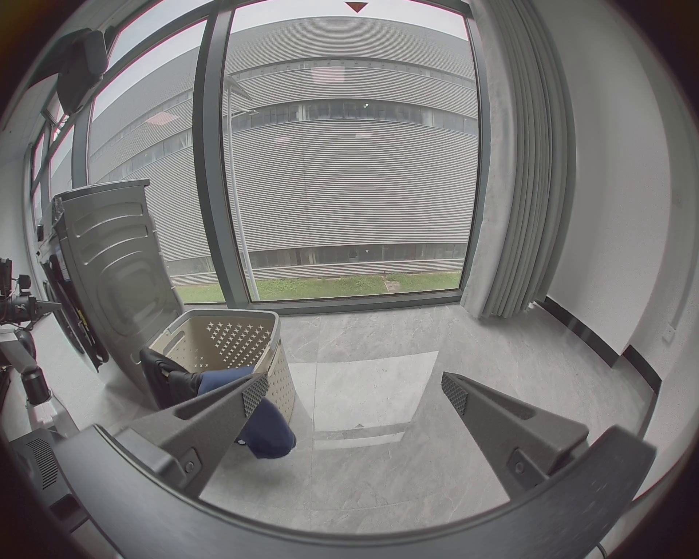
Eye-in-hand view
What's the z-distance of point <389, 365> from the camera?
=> 0.756 metres
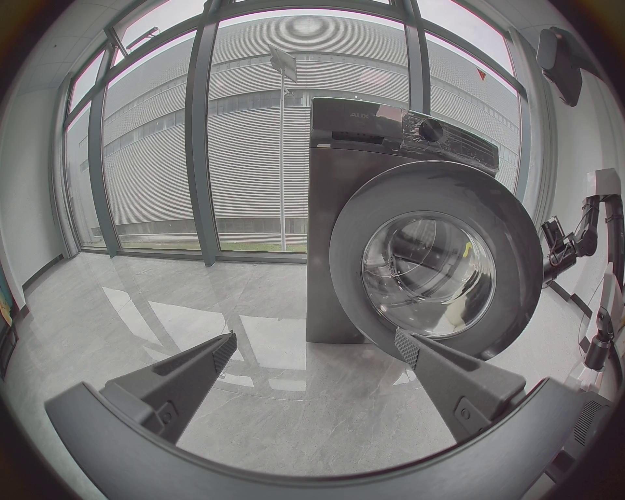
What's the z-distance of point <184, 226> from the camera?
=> 1.201 metres
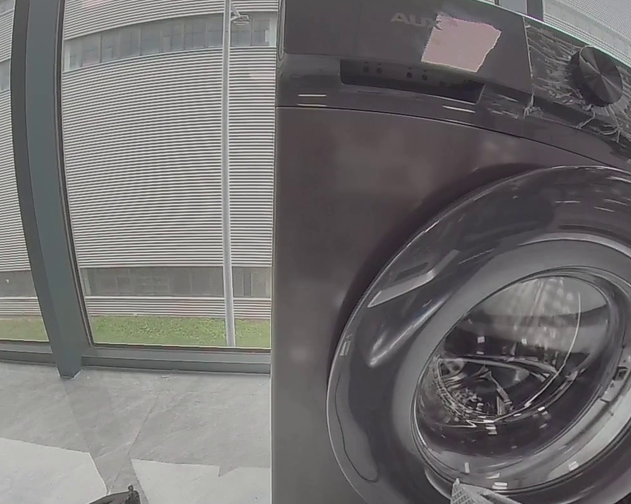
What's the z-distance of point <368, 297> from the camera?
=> 0.271 metres
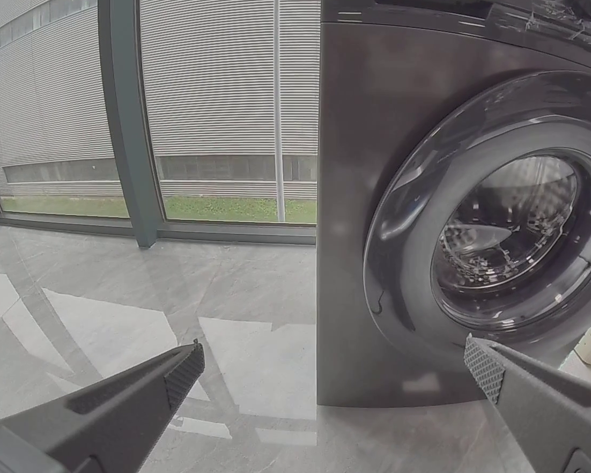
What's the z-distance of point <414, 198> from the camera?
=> 0.267 metres
